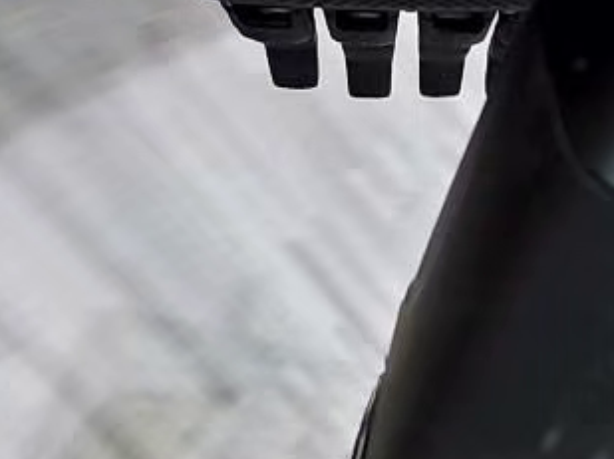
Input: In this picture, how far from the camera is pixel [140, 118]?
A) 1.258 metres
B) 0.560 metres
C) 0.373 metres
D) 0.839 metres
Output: D) 0.839 metres
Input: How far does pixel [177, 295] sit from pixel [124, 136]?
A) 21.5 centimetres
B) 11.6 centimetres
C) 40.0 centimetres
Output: A) 21.5 centimetres
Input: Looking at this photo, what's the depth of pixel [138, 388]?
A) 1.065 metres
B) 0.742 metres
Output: B) 0.742 metres
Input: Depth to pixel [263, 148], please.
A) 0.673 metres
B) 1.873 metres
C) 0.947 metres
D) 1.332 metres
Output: C) 0.947 metres
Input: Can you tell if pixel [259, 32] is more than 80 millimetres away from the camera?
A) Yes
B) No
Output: A) Yes
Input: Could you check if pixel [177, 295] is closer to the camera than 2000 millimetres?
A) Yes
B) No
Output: A) Yes
